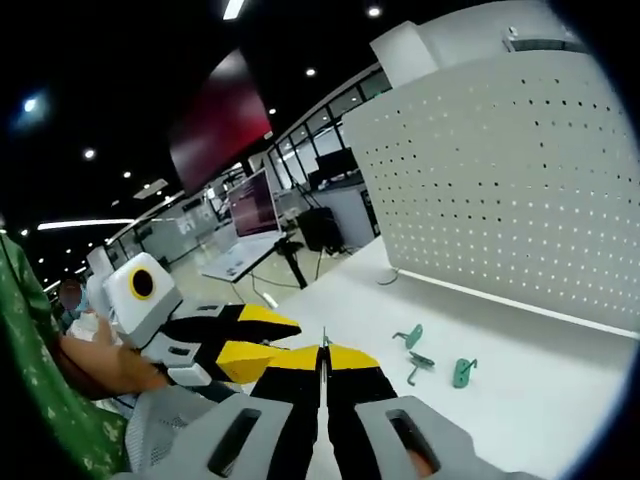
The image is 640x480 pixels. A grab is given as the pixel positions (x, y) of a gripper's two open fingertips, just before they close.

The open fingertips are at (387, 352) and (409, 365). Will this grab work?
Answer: No

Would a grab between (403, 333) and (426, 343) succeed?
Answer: Yes

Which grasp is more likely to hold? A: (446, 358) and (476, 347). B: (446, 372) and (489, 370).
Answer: B

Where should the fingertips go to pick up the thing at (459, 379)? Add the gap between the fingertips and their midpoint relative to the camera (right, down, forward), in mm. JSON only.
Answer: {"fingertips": [[450, 375], [485, 364]], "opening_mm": 53, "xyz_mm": [190, 162, 194]}

